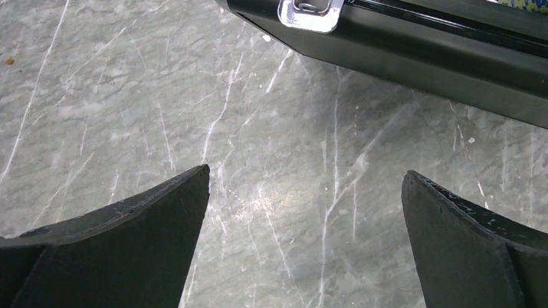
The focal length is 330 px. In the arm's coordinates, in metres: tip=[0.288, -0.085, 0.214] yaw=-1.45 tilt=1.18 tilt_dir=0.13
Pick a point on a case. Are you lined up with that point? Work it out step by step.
Case: at (545, 70)
Where the gripper would land if lowered vertically: (315, 208)
Gap right in the image ≈ 0.099 m
Gap up in the image ≈ 0.038 m
Image right, in the arm's axes = (cos(yaw), sin(yaw)) = (cos(-1.45), sin(-1.45)) = (0.121, -0.993)
Image up, in the arm's axes = (-sin(yaw), cos(yaw)) = (0.993, 0.121)
Move = gap right × image right + gap up × image up = 0.099 × (0.121, -0.993) + 0.038 × (0.993, 0.121) = (0.050, -0.094) m
Goal = tip + move = (0.288, -0.085) + (0.050, -0.094) = (0.338, -0.179) m
Length of the move = √(0.050² + (-0.094)²) = 0.106 m
Lined up (within 0.02 m)? 0.106 ≥ 0.02, so no
